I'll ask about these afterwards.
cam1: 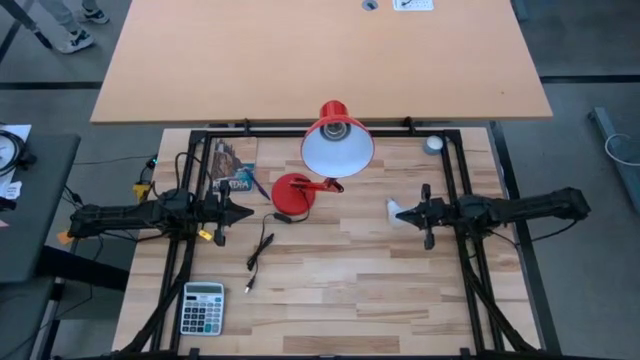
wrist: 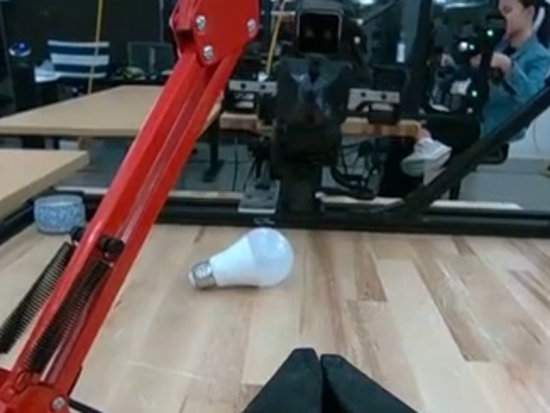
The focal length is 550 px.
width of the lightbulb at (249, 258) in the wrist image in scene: 4.9 cm
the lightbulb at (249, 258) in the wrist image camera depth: 53.6 cm
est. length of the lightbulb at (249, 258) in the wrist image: 8.4 cm
